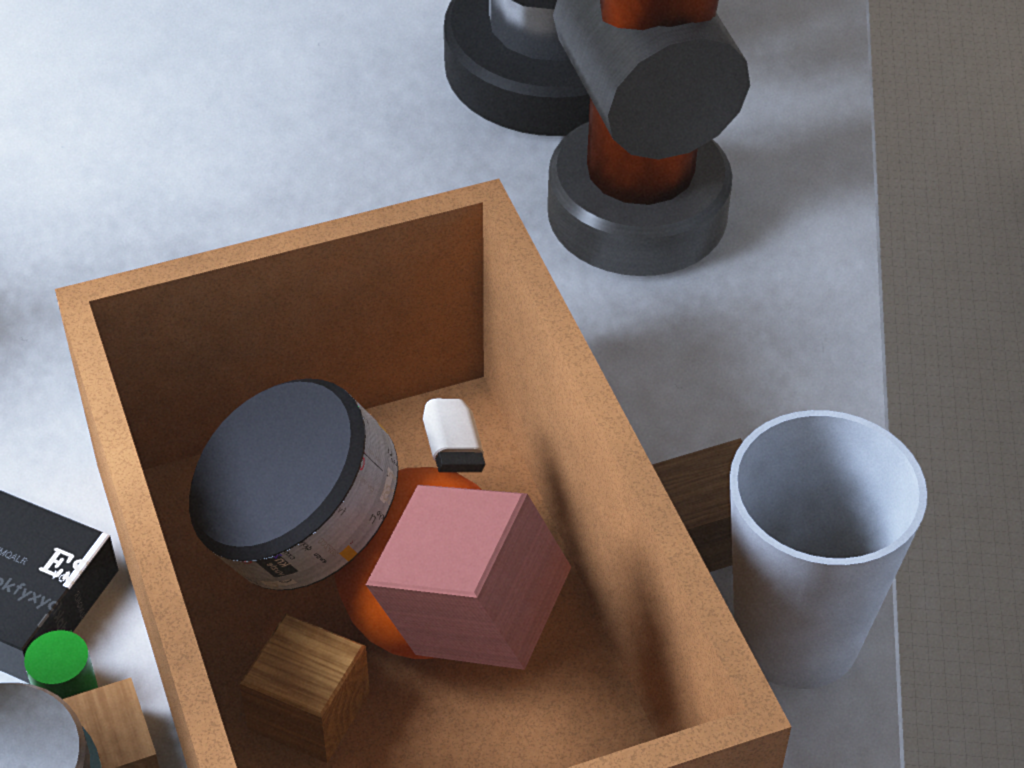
What is the Euclidean distance between the block near column 470, row 575 and the plug near column 453, row 436, in m? Answer: 0.12 m.
Distance from camera: which is greater, the block near column 470, row 575 or the cup near column 820, row 512? Answer: The cup.
For the log: distance between the point at column 613, row 122 and the can near column 293, row 484, in m? Answer: 0.25 m.
Roughly how far is the cup near column 820, row 512 from the point at column 57, row 174 in the actual scene, in m? Answer: 0.46 m.
I want to know how far the can near column 293, row 484 is from the camera. [m] Answer: 0.79 m.
